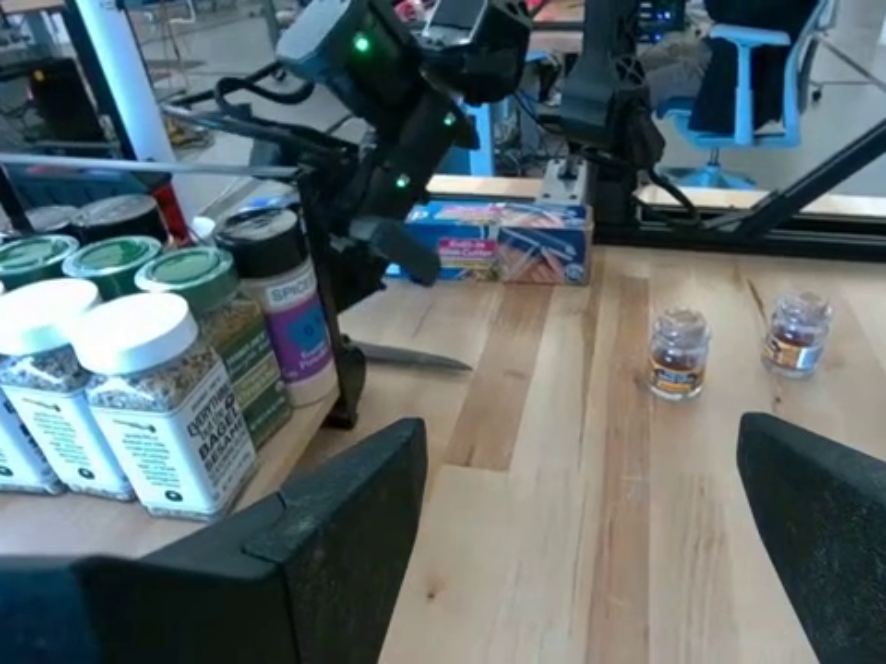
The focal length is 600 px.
In image pixels, stepping by dx = x of the dark lid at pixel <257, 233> minus x of the dark-lidded spice jar at pixel <106, 260> moves you which way, left or right?
Right.
After rotating the image 180 degrees, does the dark-lidded spice jar at pixel <106, 260> appear to the left of the dark lid?
No.
If this photo were rotated 180 degrees, would the white-lidded jar at pixel <28, 320> end up right of centre?
Yes.
Should a planner that only sees the right half of the picture be able to grasp the white-lidded jar at pixel <28, 320>?
No.
